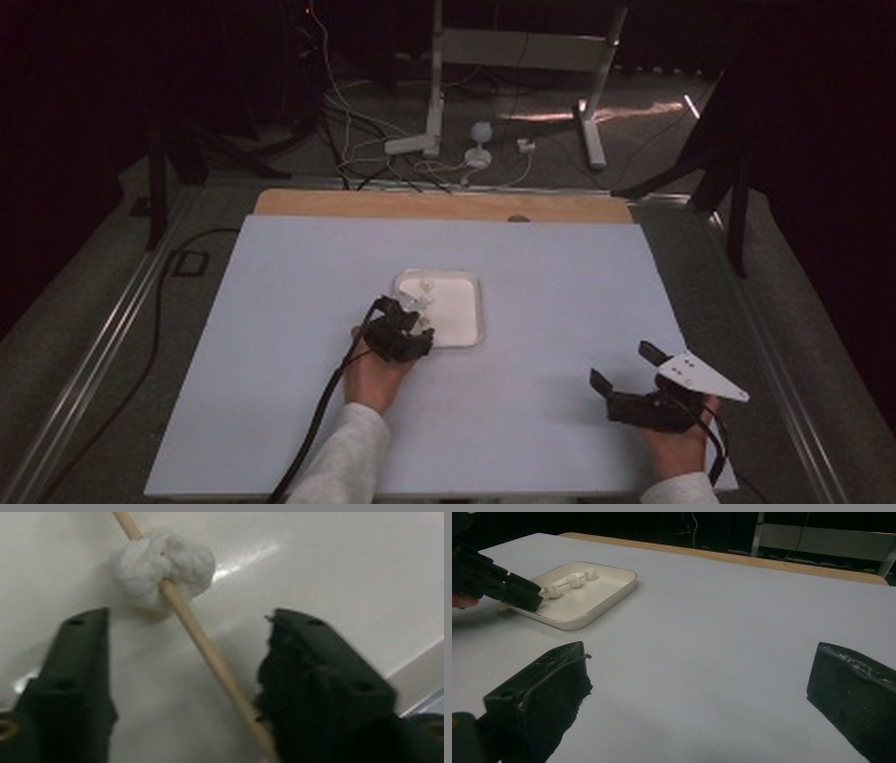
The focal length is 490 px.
- Work out how far the wooden skewer at <209, 662> is from the camera's viewpoint. Give it in centimetres. Answer in a sentence.
- The wooden skewer at <209, 662> has a depth from the camera of 9 centimeters.
- Give the 3D distance separating the wooden skewer at <209, 662> and pixel <295, 700>. Give it in centimetres. Answer in a sentence.
- The real-world distance between the wooden skewer at <209, 662> and pixel <295, 700> is approximately 2 centimeters.
- What's the camera depth reading for pixel <148, 519> (centimetres)? Answer in a sentence.
- From where the picture was taken, pixel <148, 519> is about 13 centimeters away.
- Which is at a greater distance from the camera, pixel <295, 700> or pixel <73, 513>? Answer in a sentence.
- Given pixel <295, 700> and pixel <73, 513>, the farther one from the lens is pixel <73, 513>.
- i need the depth for pixel <377, 693>
Give it in centimetres. Answer in a sentence.
- The depth of pixel <377, 693> is 7 centimeters.
